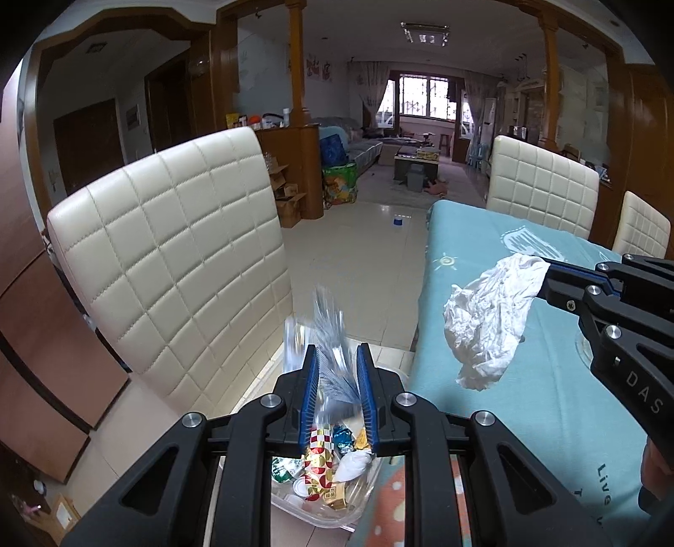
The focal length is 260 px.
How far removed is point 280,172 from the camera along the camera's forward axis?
202.9 centimetres

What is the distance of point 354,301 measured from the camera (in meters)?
1.45

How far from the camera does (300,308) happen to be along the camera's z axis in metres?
1.42

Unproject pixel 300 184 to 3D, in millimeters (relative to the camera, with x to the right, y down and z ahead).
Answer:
(-325, -890, 2122)

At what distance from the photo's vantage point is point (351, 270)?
168.5 cm

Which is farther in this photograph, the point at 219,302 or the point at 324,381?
the point at 219,302

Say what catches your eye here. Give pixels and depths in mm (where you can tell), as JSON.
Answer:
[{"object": "crinkled silver wrapper", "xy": [327, 332]}, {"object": "cream quilted chair", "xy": [168, 252], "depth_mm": 304}, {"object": "tissue", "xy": [488, 323], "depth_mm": 98}, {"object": "clear plastic bin", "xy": [362, 500]}]

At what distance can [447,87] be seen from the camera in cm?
393.7

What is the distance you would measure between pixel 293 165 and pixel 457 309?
2.22 metres

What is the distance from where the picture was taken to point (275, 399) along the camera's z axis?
78 mm

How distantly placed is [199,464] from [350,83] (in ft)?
20.61

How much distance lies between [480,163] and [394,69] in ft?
9.08

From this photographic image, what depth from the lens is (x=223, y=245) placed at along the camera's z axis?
1.309 ft

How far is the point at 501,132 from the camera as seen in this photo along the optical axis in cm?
348.1

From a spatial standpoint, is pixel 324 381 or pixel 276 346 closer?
pixel 324 381

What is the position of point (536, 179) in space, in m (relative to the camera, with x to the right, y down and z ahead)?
(0.573, -0.307, 0.534)

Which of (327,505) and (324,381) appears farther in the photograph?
(327,505)

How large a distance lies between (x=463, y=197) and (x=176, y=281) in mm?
3370
